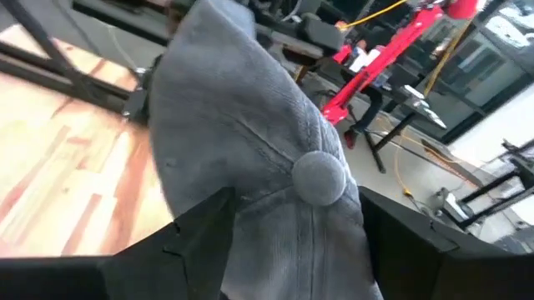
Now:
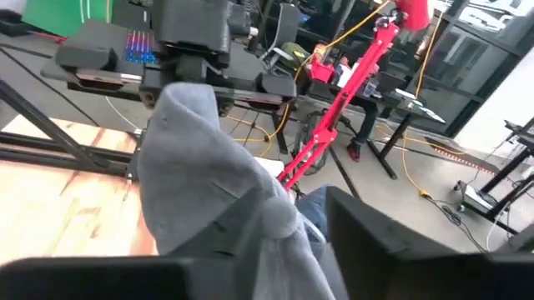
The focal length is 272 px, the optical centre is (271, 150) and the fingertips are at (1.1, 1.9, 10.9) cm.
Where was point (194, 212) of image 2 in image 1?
[210, 150]
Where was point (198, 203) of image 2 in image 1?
[215, 142]
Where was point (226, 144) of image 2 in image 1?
[263, 67]
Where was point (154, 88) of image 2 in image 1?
[183, 6]
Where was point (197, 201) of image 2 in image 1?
[214, 138]
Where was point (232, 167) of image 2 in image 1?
[262, 101]
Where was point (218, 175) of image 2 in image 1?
[243, 109]
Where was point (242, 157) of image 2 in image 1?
[281, 87]
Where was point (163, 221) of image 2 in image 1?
[172, 158]
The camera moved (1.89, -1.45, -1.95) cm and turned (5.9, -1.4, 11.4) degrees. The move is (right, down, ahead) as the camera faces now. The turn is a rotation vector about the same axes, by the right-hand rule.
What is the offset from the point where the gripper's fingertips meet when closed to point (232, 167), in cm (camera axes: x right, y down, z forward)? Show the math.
In image 1: (262, 101)
Lens distortion: small
Without the rotation = (262, 101) rotated by (-5.9, 1.4, -11.4) degrees = (262, 131)
Disparity in y = 131 - 167 = -36 px
Pixels from centre = 131 - 150 = -19 px
Depth = (focal length × move down - pixels from centre × move ahead) / disparity = (272 × (-1.45) - (-19) × (-1.95)) / (-36) = (-394.4 - 37.05) / (-36) = -431.45 / (-36) = 12.0 cm
Right of the camera = (x - centre x) × depth / focal length = (232 - 271) × 12.0 / 272 = -1.7 cm
Down from the camera = (y - centre y) × depth / focal length = (167 - 150) × 12.0 / 272 = 0.8 cm
From the fingertips = (right, down, depth) - fingertips = (-1.7, 0.8, 12.0) - (1.1, 1.9, 10.9) = (-2.8, -1.1, 1.1) cm
Between the fingers? maybe
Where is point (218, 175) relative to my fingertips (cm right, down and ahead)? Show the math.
In image 1: (243, 109)
Lens distortion: small
Without the rotation = (243, 109) rotated by (-5.9, 1.4, -11.4) degrees = (245, 143)
Disparity in y = 143 - 175 = -32 px
Pixels from centre = 143 - 150 = -7 px
Depth = (focal length × move down - pixels from centre × move ahead) / disparity = (272 × (-1.45) - (-7) × (-1.95)) / (-32) = (-394.4 - 13.65) / (-32) = -408.05 / (-32) = 12.8 cm
Right of the camera = (x - centre x) × depth / focal length = (218 - 271) × 12.8 / 272 = -2.5 cm
Down from the camera = (y - centre y) × depth / focal length = (175 - 150) × 12.8 / 272 = 1.2 cm
From the fingertips = (right, down, depth) - fingertips = (-2.5, 1.2, 12.8) - (1.1, 1.9, 10.9) = (-3.6, -0.7, 1.9) cm
Between the fingers? no
